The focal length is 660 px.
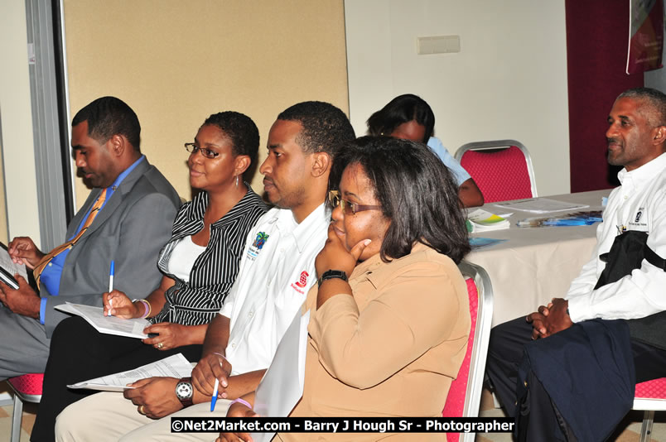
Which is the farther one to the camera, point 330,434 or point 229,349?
point 229,349

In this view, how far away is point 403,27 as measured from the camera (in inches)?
189

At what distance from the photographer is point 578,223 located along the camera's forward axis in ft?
9.87

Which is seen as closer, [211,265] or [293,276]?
[293,276]

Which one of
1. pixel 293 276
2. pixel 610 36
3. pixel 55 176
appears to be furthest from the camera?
pixel 610 36

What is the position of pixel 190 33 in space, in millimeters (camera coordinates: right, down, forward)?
(-929, -1227, 4340)

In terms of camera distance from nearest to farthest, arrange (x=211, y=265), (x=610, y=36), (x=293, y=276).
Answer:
(x=293, y=276)
(x=211, y=265)
(x=610, y=36)

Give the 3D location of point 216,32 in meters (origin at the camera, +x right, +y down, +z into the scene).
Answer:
(-0.77, -1.25, 4.39)

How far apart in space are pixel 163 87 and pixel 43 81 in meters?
0.72

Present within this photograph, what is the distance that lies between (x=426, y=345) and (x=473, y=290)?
1.02 feet

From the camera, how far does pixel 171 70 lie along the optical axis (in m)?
4.32

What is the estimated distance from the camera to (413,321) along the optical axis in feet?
4.49

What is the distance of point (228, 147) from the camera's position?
2.54 m

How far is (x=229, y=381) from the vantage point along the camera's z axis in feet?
6.06

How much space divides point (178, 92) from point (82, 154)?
1598mm

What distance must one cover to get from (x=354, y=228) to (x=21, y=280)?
1.65 m

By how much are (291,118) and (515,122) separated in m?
3.42

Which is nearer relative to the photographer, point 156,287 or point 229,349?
point 229,349

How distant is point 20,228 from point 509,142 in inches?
121

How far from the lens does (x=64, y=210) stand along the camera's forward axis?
13.5 feet

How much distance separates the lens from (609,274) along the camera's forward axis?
2207mm

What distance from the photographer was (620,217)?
249cm

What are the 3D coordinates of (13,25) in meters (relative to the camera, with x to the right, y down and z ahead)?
(-1.89, -1.16, 3.92)
